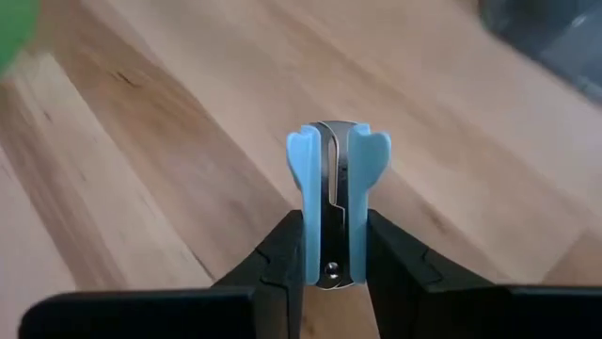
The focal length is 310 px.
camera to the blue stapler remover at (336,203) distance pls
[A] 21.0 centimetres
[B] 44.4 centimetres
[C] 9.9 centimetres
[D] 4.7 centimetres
C
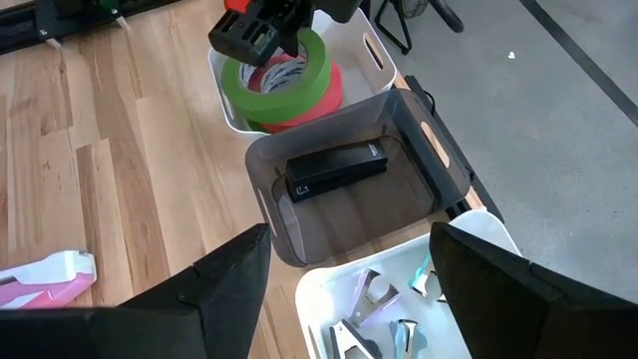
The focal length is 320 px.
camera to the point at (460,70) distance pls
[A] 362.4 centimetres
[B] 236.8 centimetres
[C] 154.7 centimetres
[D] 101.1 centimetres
C
